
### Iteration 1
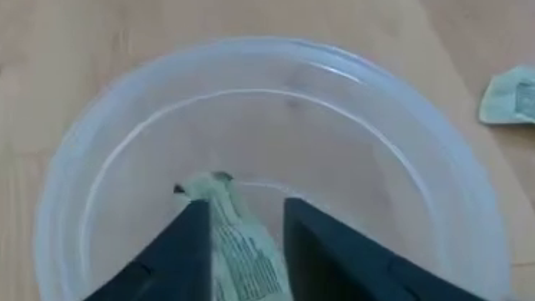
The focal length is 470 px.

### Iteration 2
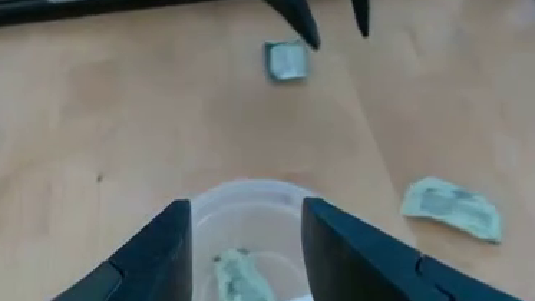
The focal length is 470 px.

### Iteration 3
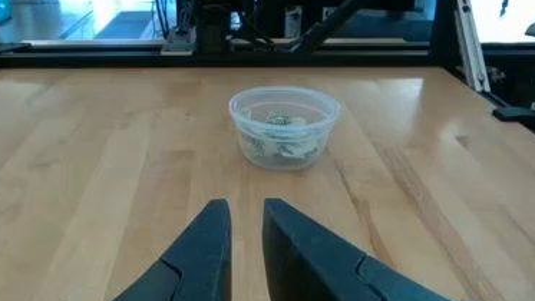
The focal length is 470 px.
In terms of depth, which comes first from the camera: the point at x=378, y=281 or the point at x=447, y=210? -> The point at x=378, y=281.
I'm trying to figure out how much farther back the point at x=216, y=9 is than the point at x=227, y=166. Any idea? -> Around 25.9 cm.
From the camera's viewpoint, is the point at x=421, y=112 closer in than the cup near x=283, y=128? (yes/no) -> No.
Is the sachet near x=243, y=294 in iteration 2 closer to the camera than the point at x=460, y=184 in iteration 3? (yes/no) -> Yes.
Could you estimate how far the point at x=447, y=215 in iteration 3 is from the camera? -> Around 40.1 cm.
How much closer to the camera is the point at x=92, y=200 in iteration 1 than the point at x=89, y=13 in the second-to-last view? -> 31.9 cm.
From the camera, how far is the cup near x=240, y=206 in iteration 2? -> Around 25.9 cm.
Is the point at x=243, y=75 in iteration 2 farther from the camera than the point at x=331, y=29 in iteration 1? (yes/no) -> Yes.
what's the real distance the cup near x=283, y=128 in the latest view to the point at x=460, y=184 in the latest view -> Around 16.9 cm.
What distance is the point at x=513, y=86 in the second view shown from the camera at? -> Around 39.1 cm.
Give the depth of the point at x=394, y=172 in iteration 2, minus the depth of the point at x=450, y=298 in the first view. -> 26.9 cm.
